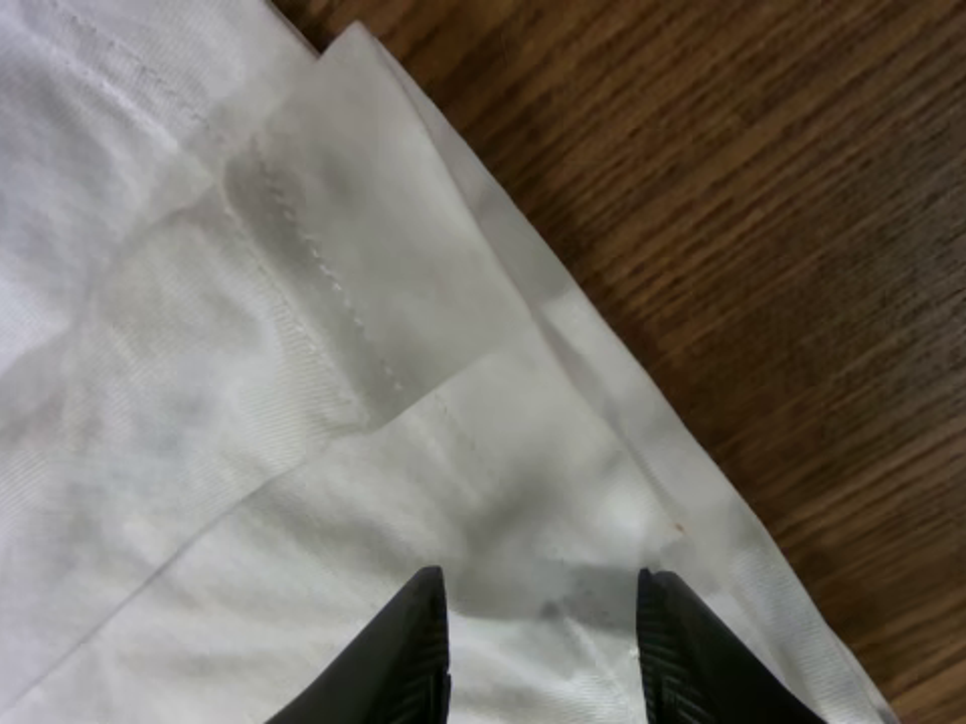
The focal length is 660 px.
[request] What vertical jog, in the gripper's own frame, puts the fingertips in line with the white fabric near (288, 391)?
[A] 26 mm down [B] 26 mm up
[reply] [B]
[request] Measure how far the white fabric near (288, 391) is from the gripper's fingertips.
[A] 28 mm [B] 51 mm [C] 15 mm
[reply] [B]
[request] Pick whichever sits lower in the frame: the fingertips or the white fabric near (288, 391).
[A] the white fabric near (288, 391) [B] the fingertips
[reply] [B]
